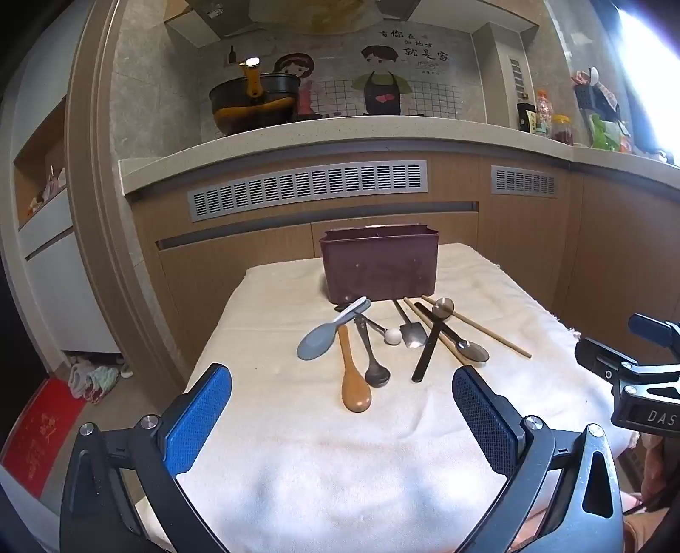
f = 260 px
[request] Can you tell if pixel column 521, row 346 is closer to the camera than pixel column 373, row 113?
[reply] yes
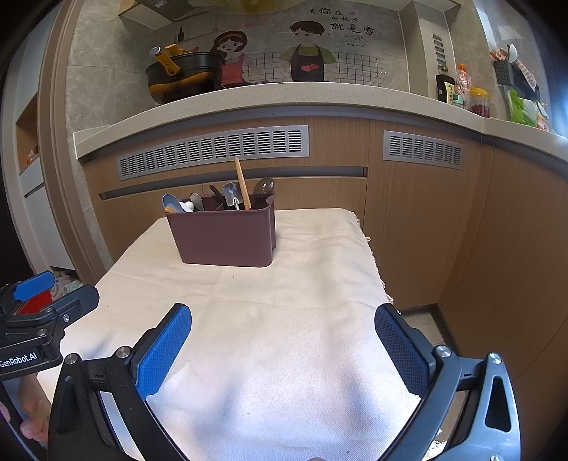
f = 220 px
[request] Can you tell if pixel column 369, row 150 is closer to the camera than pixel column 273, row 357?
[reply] no
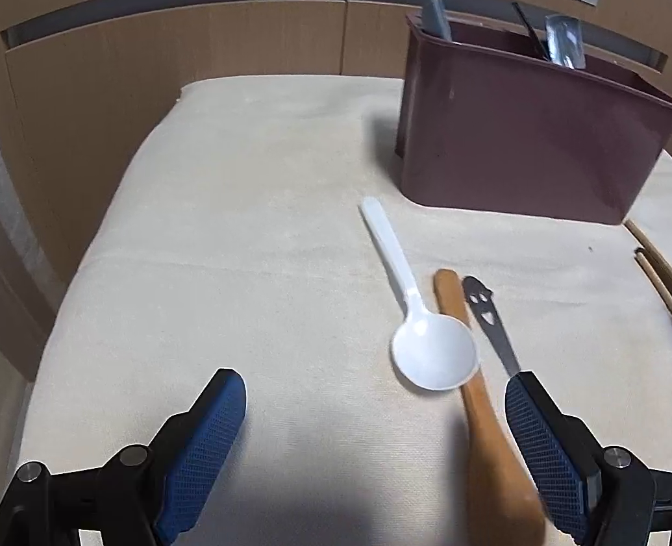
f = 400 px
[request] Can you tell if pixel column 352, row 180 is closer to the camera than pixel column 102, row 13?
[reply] yes
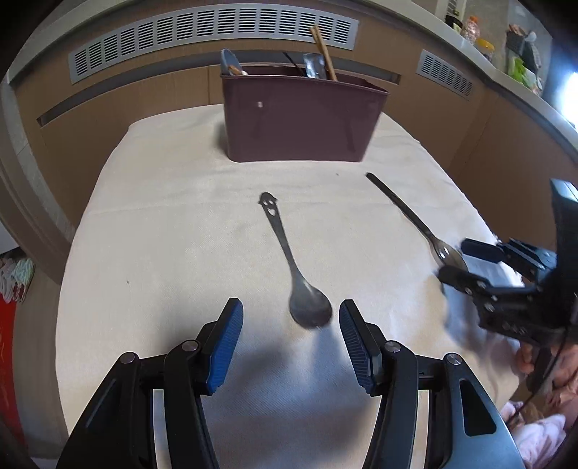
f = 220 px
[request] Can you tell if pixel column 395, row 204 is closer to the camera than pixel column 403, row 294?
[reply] no
